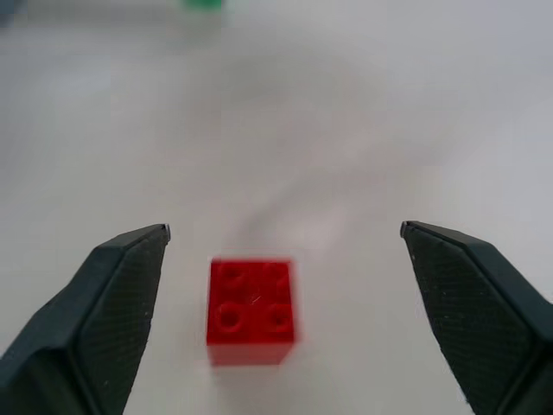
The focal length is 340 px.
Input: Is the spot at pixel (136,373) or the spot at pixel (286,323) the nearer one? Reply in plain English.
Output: The nearer one is the spot at pixel (136,373).
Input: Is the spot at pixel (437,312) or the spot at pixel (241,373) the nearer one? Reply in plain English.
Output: The nearer one is the spot at pixel (437,312).
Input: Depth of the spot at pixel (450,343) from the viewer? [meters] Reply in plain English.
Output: Approximately 0.078m.
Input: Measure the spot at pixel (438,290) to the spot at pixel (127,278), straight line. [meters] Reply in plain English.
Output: They're about 0.073m apart.
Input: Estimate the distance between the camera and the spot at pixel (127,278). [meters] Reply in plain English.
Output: It's roughly 0.072m from the lens.
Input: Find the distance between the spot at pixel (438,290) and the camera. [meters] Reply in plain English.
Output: About 0.084m from the camera.
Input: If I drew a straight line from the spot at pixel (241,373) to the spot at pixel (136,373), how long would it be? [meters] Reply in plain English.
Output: Estimated: 0.062m.
